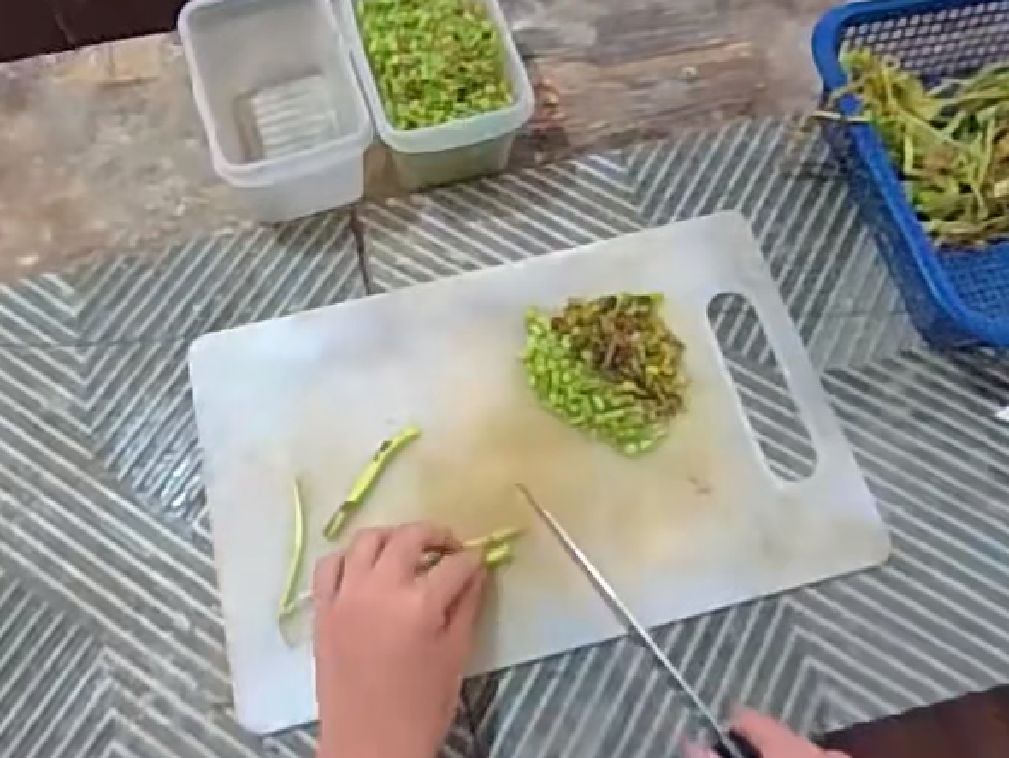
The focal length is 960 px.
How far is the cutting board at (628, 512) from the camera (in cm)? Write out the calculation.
Endpoints: (212, 551), (822, 383)
True span ~ 39.9 cm
Span in pixels = sqrt((822 - 212)**2 + (551 - 383)**2) = 633 px
Distance from the camera = focal length * true span / span in pixels = 960 * 39.9 / 633 = 60.5 cm
